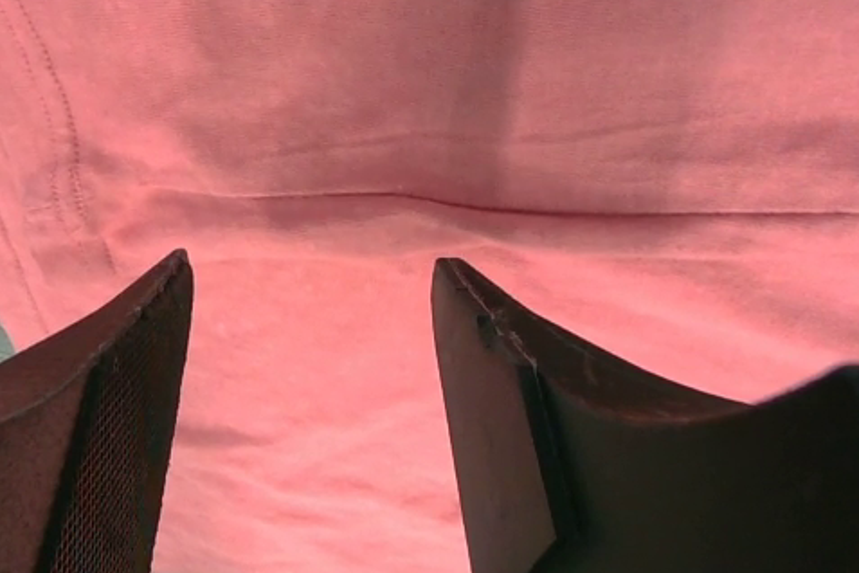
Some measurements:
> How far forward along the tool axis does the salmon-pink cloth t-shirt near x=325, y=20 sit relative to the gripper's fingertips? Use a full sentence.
The along-axis distance from the fingertips to the salmon-pink cloth t-shirt near x=325, y=20 works out to 1.8 inches.
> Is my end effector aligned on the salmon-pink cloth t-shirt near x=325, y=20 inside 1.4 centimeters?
Nope
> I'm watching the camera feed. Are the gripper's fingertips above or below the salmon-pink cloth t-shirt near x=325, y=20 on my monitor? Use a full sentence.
In the shot, the gripper's fingertips are below the salmon-pink cloth t-shirt near x=325, y=20.
